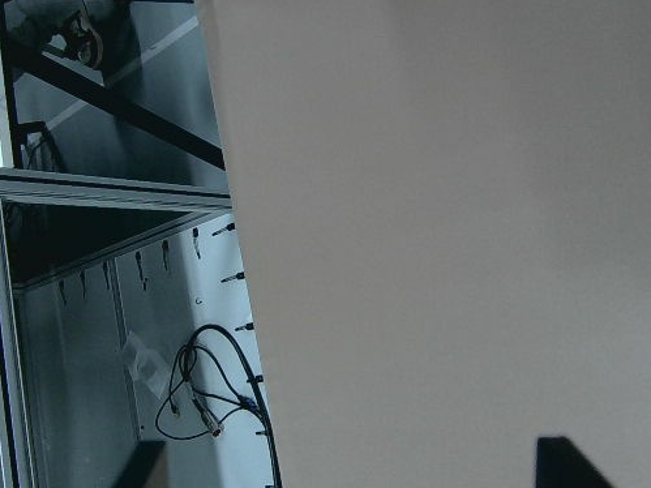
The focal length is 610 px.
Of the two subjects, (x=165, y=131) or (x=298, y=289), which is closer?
(x=298, y=289)

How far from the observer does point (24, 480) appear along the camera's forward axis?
790 mm

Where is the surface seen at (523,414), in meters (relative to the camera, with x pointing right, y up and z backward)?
(0.133, -0.114, -0.416)

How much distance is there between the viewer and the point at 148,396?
4.493 feet

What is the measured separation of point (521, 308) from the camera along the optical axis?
41.9 cm

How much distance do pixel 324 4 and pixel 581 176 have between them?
241 millimetres

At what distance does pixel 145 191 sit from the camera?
1.045 metres

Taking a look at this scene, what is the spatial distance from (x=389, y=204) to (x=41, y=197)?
0.658 m

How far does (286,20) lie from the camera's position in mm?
507

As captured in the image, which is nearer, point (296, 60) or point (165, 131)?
point (296, 60)

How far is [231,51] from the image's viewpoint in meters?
0.542

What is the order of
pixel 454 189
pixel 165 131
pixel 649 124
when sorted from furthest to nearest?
pixel 165 131 > pixel 454 189 > pixel 649 124

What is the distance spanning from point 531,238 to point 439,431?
0.156m

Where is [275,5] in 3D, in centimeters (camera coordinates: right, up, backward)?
(-4.2, 20.3, -51.2)

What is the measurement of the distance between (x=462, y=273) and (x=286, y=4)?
0.266 m

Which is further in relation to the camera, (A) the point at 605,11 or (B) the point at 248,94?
(B) the point at 248,94

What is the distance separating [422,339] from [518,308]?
7.7 cm

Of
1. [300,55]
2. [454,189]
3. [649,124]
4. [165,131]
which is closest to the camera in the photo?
[649,124]

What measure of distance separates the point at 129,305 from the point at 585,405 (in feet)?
3.899

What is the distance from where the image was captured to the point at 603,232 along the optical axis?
38.9 centimetres

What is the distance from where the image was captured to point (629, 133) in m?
0.378

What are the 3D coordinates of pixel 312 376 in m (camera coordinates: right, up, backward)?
(-0.011, -0.112, -0.516)

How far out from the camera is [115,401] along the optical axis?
1.437 m
